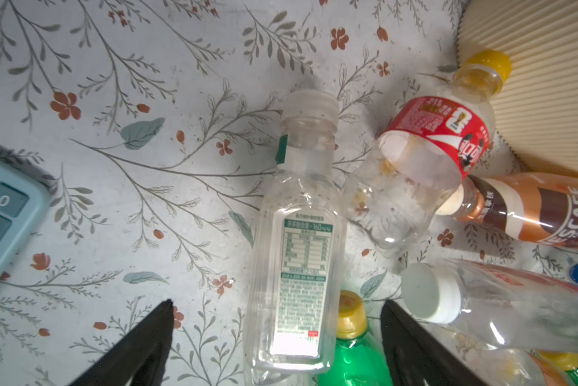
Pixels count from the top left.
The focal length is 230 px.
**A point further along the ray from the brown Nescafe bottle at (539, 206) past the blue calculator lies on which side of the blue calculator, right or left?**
Left.

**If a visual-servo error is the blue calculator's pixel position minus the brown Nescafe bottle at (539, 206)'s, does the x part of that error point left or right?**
Left.

